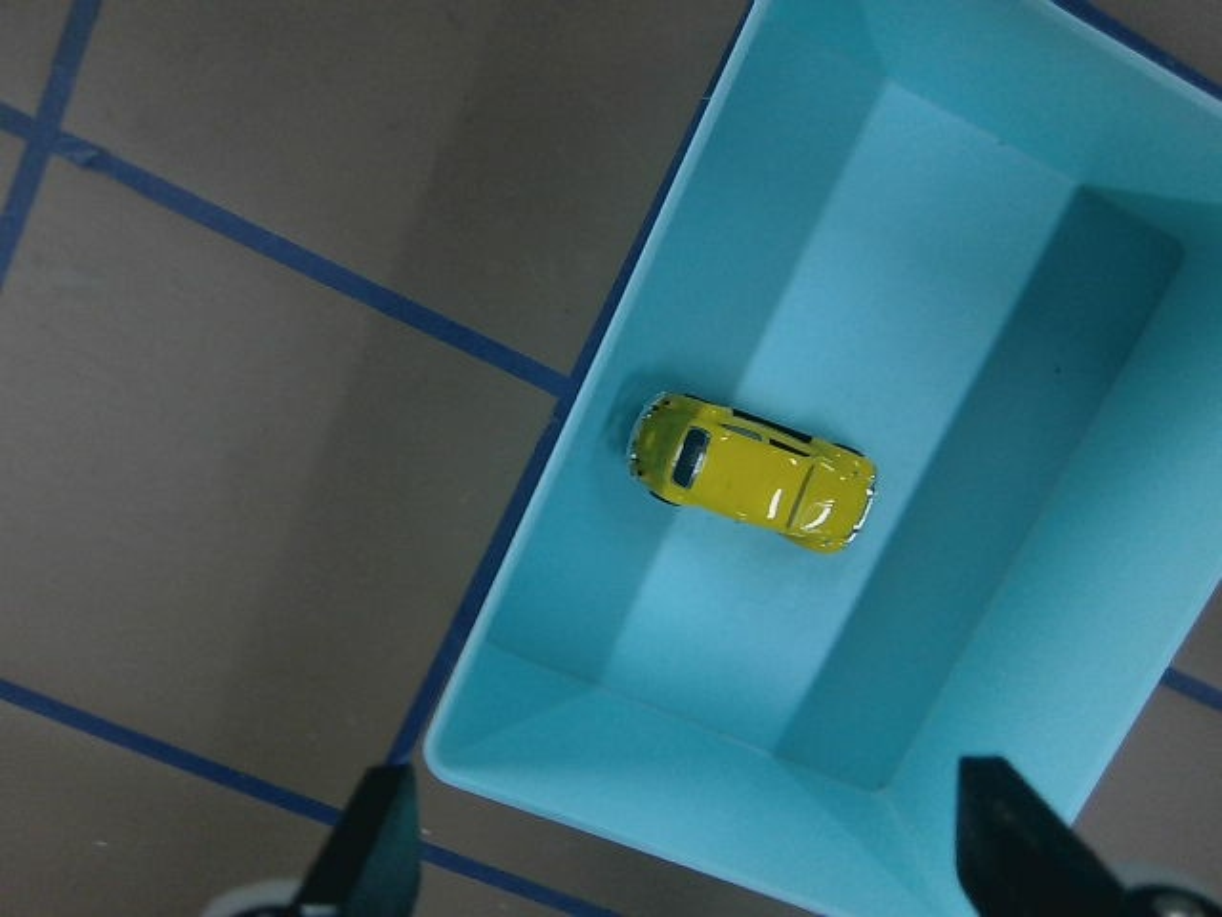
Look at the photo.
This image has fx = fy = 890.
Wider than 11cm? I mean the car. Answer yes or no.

No

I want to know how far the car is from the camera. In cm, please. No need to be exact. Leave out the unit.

36

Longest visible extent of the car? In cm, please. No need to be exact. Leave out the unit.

11

